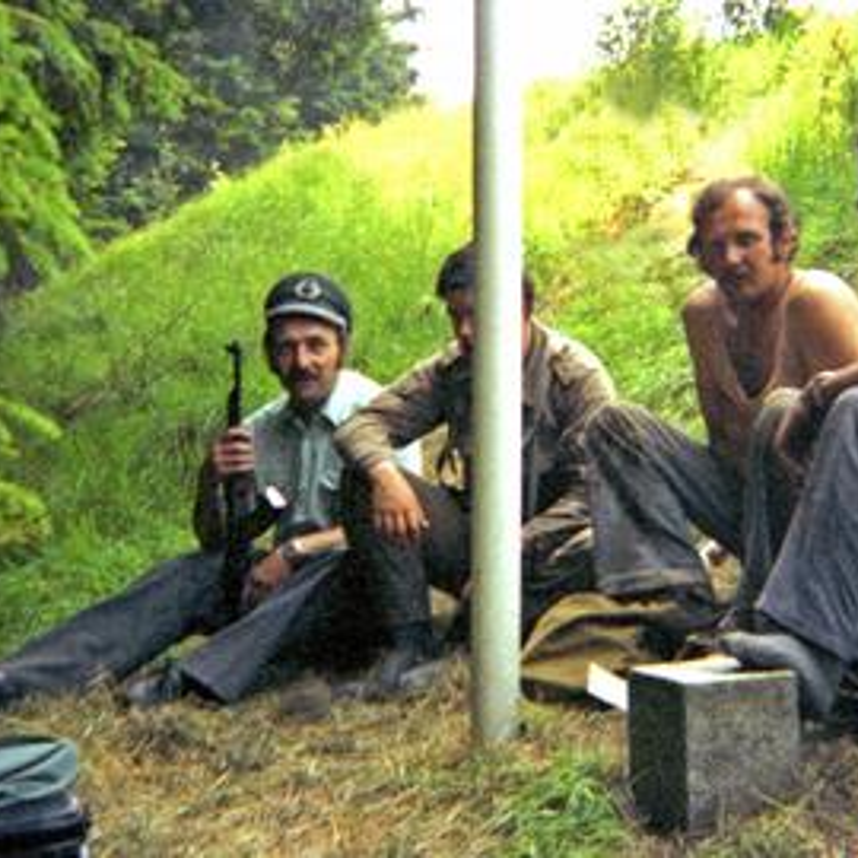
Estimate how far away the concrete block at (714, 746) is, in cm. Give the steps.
Endpoints: (627, 746), (801, 746)
Physical size ≈ 28.0 cm
Size in the image = 801 - 627 = 174 px
Focal length ≈ 1690 px
Depth = focal length · physical size / size in the image = 1690 · 28.0 / 174 = 272.0 cm
